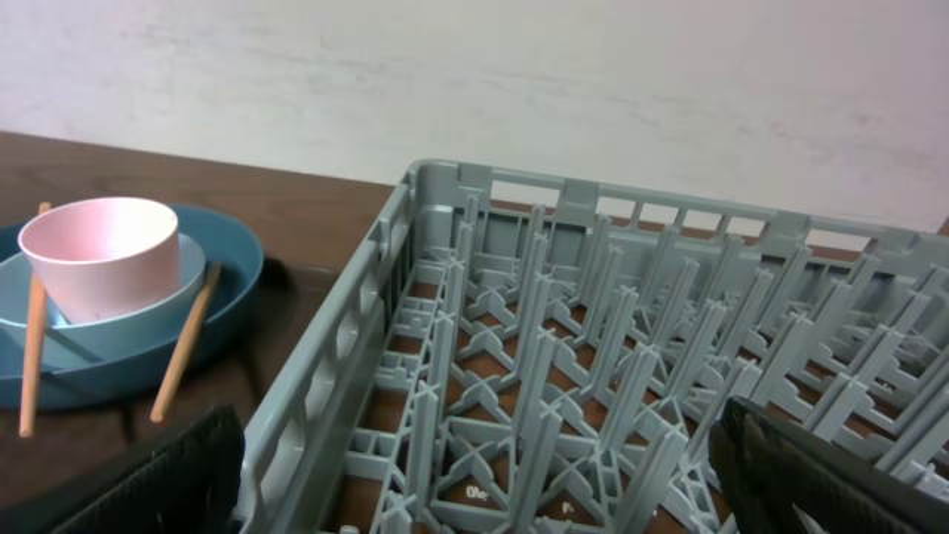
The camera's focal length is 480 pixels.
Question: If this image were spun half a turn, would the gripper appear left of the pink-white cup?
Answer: yes

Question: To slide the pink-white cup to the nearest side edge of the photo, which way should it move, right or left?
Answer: left

